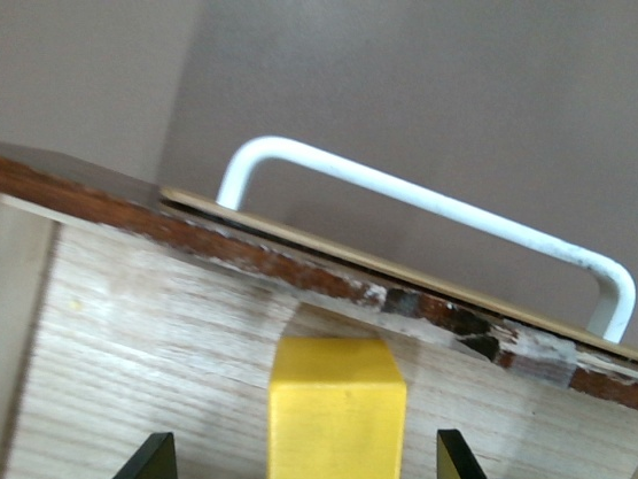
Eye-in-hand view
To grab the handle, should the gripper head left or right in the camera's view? Right
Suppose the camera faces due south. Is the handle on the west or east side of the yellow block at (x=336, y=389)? West
